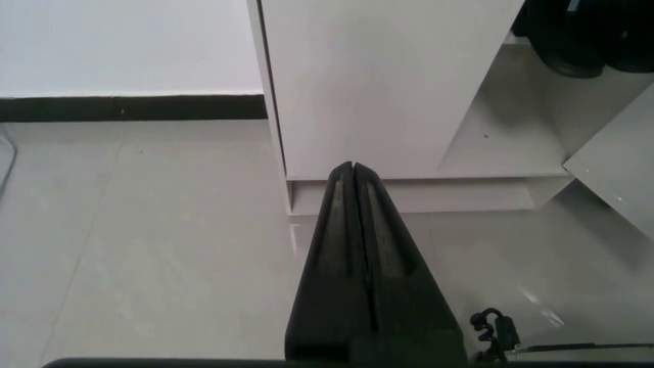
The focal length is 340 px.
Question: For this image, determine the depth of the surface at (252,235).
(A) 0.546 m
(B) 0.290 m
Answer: (A)

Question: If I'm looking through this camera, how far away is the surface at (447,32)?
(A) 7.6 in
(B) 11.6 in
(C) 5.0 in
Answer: (B)

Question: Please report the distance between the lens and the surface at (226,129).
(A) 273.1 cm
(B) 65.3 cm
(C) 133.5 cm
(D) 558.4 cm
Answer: (B)

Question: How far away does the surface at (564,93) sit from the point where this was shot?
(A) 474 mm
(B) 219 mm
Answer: (A)

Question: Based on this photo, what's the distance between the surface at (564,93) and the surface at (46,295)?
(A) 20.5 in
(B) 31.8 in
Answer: (B)

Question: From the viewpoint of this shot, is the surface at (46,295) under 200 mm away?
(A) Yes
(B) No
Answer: (B)

